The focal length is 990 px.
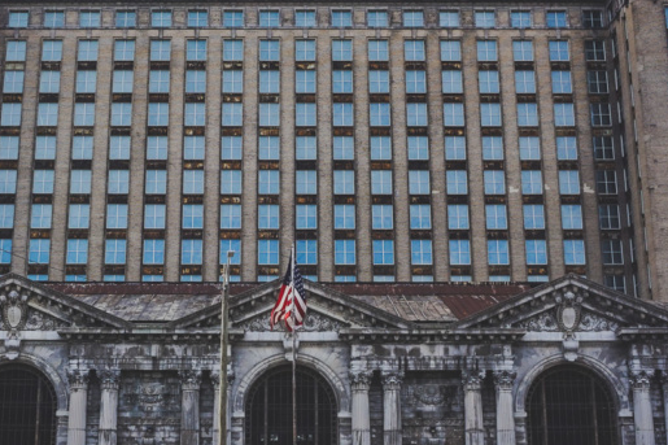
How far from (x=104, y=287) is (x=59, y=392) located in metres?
21.2

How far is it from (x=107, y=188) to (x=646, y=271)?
41.0 m

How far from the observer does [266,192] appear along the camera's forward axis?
76.4 meters

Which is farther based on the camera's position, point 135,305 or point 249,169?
point 249,169

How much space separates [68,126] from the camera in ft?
252

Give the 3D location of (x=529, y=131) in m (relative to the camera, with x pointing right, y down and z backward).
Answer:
(15.37, -7.15, -79.17)

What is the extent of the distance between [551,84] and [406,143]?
41.9 ft

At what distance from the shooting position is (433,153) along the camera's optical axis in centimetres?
7829

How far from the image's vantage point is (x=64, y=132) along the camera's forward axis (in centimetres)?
7657

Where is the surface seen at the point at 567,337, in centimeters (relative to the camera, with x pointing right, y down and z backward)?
(1203, 598, -5194)

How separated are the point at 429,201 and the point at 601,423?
93.7ft

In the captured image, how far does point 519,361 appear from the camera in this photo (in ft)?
169

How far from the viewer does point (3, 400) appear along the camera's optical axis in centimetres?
5058

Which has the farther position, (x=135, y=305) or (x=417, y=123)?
(x=417, y=123)

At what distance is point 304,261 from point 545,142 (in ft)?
69.6

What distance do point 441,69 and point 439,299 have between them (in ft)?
79.5

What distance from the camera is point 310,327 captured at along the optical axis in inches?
2021

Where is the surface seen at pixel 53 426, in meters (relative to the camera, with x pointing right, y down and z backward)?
(-14.48, 10.53, -50.19)

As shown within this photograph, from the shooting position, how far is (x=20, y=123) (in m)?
76.8

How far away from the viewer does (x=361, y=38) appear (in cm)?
8041

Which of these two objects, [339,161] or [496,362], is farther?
[339,161]
